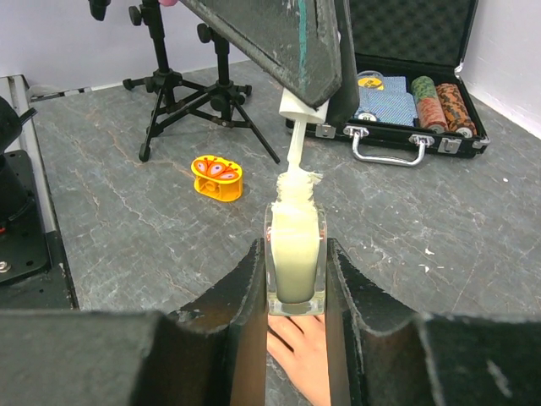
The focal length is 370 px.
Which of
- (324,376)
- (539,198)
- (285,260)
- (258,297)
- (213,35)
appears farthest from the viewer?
(539,198)

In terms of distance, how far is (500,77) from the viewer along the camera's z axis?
0.63 meters

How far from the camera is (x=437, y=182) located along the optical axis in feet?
1.61

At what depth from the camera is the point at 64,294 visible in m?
0.36

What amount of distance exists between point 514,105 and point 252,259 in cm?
70.5

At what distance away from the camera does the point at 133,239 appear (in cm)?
41.1

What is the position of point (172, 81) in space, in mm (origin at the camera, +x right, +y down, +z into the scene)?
(-137, -171, 528)

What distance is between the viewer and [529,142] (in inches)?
22.34

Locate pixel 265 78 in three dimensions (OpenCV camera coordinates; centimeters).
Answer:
(-0.8, -22.5, 66.3)

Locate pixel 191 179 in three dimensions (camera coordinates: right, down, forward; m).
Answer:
(-0.099, -0.030, 0.477)

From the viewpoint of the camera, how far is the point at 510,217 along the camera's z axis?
45.0cm

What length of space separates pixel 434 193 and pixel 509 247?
0.367ft

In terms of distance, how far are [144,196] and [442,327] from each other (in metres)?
0.45

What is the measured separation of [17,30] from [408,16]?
0.64 meters

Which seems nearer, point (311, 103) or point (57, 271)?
point (311, 103)

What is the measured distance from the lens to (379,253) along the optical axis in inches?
16.04

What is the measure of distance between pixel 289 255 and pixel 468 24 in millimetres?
695

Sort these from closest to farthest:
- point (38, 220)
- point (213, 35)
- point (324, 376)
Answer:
point (324, 376), point (38, 220), point (213, 35)

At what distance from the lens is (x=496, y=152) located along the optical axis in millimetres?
545

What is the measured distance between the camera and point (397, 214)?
1.472 ft

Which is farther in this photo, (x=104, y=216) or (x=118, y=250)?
(x=104, y=216)

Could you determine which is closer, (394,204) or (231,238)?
(231,238)

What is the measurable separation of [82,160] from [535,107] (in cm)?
72.0
